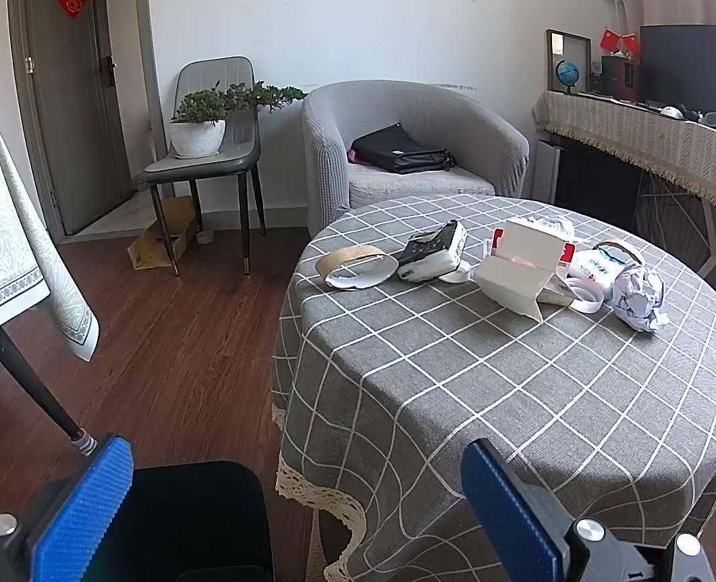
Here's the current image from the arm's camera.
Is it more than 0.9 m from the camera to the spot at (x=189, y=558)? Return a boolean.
False
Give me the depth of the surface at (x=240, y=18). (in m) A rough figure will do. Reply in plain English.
1.5 m, roughly.
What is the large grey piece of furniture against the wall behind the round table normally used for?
It is an armchair, which is normally used for sitting.
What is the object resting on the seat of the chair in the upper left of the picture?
It is a leafy green plant in a white pot.
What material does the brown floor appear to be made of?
The floor appears to be made of wood or wood-effect planks.
